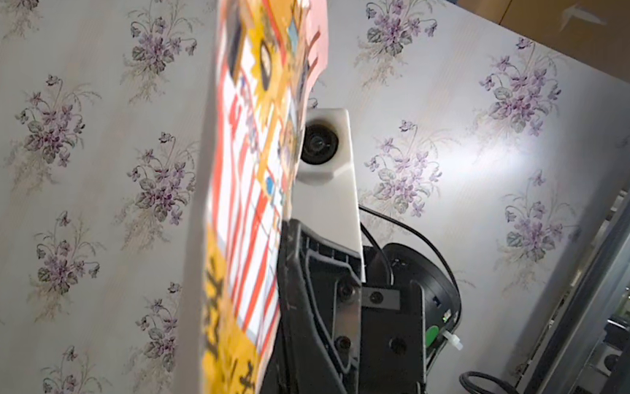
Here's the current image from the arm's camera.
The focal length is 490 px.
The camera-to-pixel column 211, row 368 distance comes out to 7.9cm.
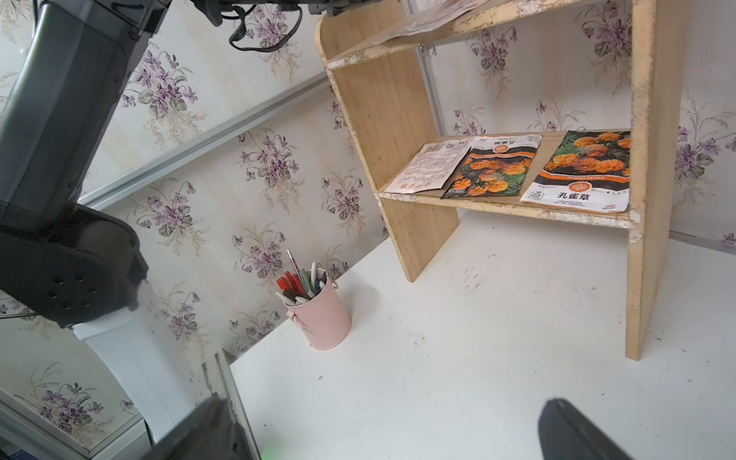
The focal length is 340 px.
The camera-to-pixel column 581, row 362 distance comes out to 46.3cm.
